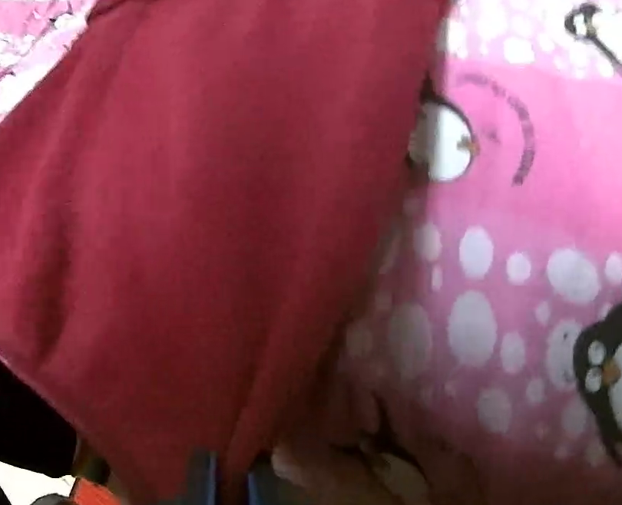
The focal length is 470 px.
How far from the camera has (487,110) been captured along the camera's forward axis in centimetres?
17.1

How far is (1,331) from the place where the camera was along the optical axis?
18.6 centimetres

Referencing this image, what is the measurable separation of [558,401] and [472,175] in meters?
0.08

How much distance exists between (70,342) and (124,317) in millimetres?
28

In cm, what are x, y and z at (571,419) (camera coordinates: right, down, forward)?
(8.4, 4.6, 12.4)

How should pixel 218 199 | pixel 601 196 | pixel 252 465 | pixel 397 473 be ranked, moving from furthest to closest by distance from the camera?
pixel 218 199 → pixel 397 473 → pixel 601 196 → pixel 252 465

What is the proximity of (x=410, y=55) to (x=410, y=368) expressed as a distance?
0.12 m

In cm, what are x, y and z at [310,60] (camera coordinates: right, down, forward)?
(0.3, -9.0, 20.8)

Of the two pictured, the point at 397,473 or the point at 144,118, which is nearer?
the point at 397,473

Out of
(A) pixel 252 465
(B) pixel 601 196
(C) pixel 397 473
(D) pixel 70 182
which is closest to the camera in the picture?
(A) pixel 252 465

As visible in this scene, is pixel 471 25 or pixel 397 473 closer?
pixel 397 473

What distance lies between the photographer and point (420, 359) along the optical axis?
0.15 meters

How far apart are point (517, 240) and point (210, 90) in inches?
6.25

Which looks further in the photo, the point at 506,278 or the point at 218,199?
the point at 218,199

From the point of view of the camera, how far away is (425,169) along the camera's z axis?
0.17m

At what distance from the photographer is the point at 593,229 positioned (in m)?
0.14

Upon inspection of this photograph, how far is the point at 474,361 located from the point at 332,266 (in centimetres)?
5.6

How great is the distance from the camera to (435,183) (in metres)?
0.17

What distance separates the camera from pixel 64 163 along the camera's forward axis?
0.25 meters

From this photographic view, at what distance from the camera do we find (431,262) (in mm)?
159

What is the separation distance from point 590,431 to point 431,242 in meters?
0.08

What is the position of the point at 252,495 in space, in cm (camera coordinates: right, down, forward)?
(-1.1, 5.2, 9.1)

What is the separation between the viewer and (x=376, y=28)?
0.20m
